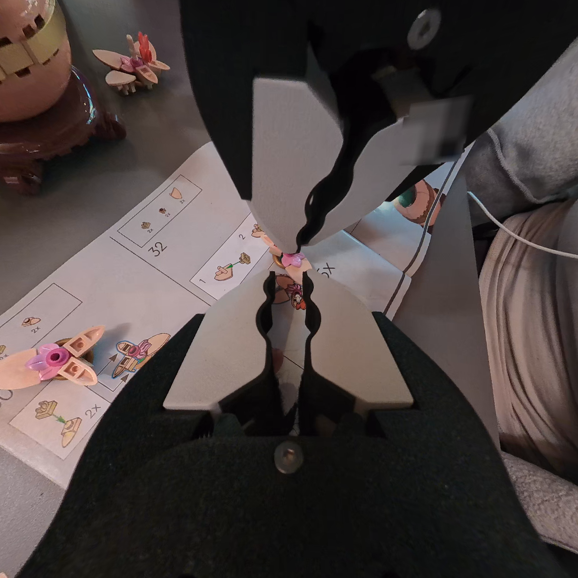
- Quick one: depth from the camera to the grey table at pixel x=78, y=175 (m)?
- roughly 0.147m
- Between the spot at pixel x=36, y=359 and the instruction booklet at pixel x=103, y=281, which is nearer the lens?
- the spot at pixel x=36, y=359
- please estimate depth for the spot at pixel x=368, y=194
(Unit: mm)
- roughly 97mm
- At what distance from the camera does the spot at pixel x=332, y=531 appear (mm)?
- roughly 40mm
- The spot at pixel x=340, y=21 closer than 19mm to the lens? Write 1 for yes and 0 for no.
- 0
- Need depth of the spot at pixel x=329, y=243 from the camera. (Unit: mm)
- roughly 175mm
